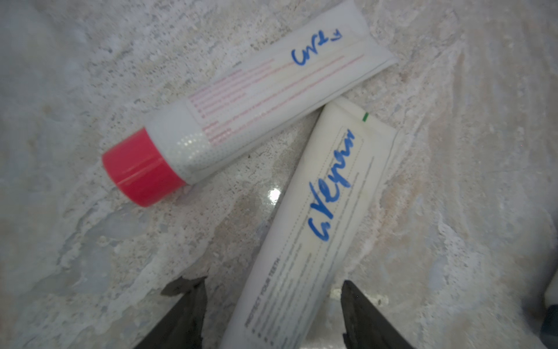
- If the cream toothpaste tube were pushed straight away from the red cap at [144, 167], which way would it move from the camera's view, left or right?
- right
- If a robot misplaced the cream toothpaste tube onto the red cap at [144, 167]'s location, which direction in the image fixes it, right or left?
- right
